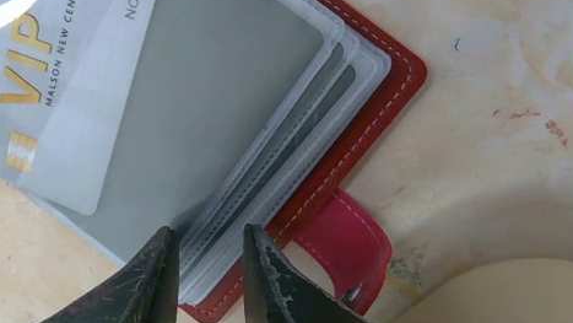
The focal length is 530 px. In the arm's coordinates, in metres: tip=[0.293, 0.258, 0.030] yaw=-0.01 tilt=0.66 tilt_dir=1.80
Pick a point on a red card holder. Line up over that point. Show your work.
Red card holder: pixel (323, 220)
Where the gripper would land: (211, 234)
Error right in the picture ≈ 0.031 m
Error up in the picture ≈ 0.002 m
Picture right, in the arm's axes = (cos(yaw), sin(yaw)) = (cos(-0.01), sin(-0.01)) = (1.000, -0.010)
Picture up, in the arm's axes = (-sin(yaw), cos(yaw)) = (0.010, 1.000)
Move = error right × picture right + error up × picture up = 0.031 × (1.000, -0.010) + 0.002 × (0.010, 1.000) = (0.031, 0.002) m
Goal = tip + move = (0.293, 0.258) + (0.031, 0.002) = (0.324, 0.260) m
Length of the move = √(0.031² + 0.002²) = 0.031 m
Already lined up (within 0.02 m)? 0.031 ≥ 0.02, so no
